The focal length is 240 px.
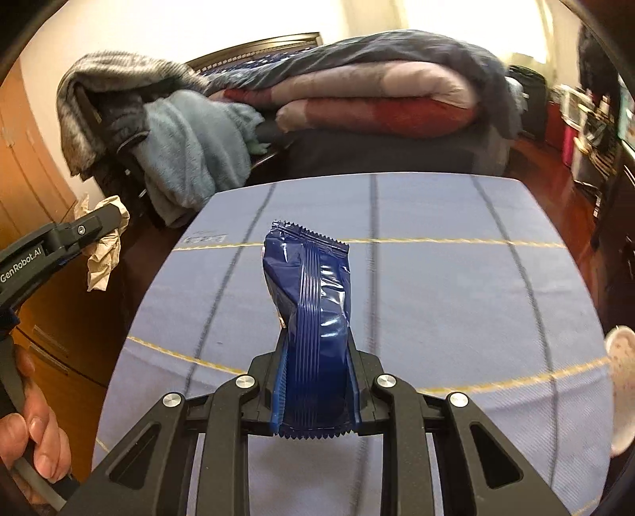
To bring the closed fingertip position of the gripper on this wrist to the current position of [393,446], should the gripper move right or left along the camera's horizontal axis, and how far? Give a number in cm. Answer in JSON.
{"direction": "right", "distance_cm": 2.0}

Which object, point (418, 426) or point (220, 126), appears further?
point (220, 126)

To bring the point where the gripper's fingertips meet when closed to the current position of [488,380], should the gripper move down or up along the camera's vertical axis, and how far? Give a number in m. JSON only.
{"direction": "down", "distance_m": 0.046}

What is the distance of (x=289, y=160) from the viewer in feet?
2.40

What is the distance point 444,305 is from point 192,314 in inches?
10.16

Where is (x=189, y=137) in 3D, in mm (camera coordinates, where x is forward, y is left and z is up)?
(456, 295, 322)

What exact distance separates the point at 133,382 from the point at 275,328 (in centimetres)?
18.9

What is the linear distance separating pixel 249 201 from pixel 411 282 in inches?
11.18

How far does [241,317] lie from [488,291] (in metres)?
0.24

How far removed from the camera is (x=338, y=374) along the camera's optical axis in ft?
0.31

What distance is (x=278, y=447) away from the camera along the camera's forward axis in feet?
0.48

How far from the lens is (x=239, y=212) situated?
14.23 inches

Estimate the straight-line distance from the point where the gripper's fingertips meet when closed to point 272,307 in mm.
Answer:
109

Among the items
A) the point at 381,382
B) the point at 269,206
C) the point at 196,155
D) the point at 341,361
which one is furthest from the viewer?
the point at 196,155

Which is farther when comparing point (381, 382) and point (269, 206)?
point (269, 206)

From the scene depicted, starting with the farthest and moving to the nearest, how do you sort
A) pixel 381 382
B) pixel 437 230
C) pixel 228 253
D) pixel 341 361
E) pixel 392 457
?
1. pixel 228 253
2. pixel 437 230
3. pixel 341 361
4. pixel 381 382
5. pixel 392 457

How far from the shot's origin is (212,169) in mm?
533

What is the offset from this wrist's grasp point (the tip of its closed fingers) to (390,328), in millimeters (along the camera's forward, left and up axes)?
(60, -62, -9)

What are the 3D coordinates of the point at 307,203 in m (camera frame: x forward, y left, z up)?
(0.332, 0.008, 0.098)

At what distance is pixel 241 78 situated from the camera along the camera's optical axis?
2.234 feet

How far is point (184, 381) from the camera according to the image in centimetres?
19.4

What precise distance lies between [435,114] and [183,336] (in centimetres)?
51.4

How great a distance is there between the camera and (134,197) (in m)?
0.81

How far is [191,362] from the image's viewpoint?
208 millimetres

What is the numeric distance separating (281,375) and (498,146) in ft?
1.82

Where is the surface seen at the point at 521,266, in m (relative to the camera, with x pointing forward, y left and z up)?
(0.186, -0.220, 0.007)
